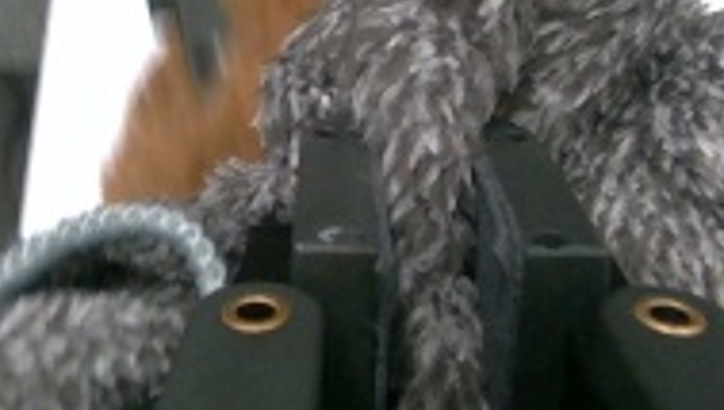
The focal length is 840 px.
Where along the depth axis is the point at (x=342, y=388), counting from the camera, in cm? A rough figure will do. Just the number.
8

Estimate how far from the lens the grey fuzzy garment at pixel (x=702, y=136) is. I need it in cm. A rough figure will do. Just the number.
10

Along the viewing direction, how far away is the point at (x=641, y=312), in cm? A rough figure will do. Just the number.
7

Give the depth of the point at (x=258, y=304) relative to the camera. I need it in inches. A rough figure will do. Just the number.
3

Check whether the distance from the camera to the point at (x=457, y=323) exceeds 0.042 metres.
Yes

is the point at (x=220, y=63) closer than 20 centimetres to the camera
Yes

